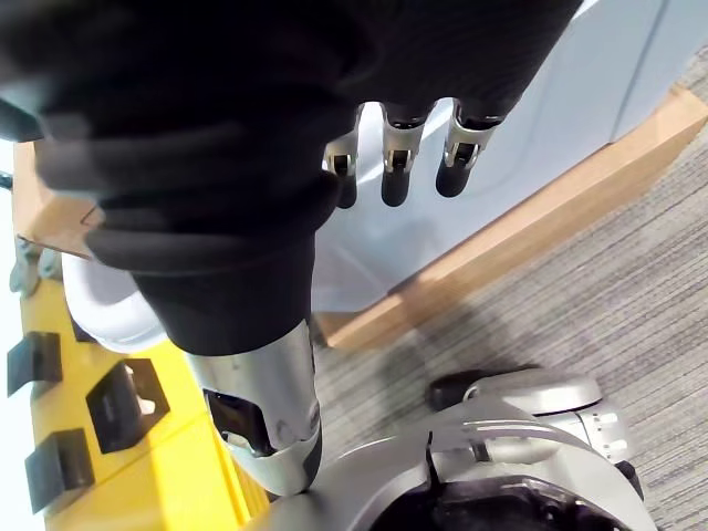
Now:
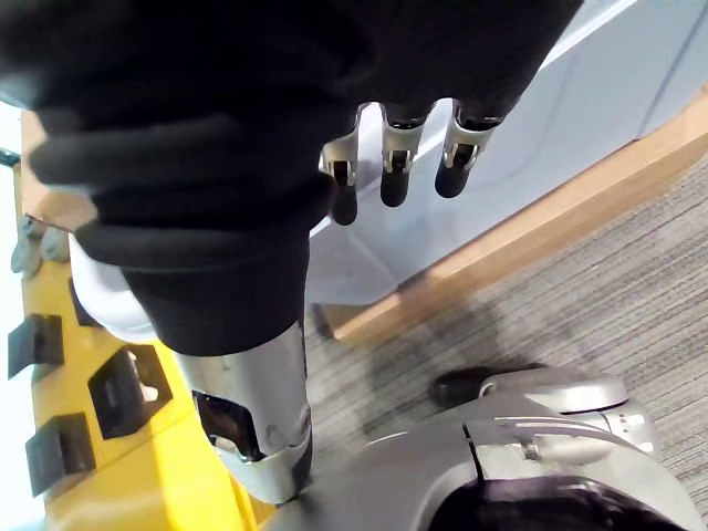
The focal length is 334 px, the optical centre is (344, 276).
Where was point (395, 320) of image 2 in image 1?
[387, 326]
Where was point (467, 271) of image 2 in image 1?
[456, 275]
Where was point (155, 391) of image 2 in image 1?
[152, 404]
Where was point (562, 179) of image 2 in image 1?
[540, 184]
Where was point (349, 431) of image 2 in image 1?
[346, 439]
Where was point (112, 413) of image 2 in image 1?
[110, 427]
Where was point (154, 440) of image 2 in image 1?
[152, 453]
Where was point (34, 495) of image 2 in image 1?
[34, 511]
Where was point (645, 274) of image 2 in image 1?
[630, 273]
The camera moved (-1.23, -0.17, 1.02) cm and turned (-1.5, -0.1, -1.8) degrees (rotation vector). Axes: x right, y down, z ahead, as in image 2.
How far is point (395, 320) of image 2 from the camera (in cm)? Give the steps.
In image 1: (387, 326)
Lens distortion: small
Without the rotation = (387, 326) rotated by (1.5, 0.1, 1.8) degrees = (386, 318)
Shift in x = 386 - 395 = -9 px, too small to triangulate
Depth by eye: about 51.2 cm
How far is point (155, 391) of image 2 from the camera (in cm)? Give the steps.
In image 1: (152, 404)
Lens distortion: small
Without the rotation = (152, 404) rotated by (1.5, 0.1, 1.8) degrees = (151, 388)
Shift in x = 151 - 155 = -4 px, too small to triangulate
Depth by eye: about 51.7 cm
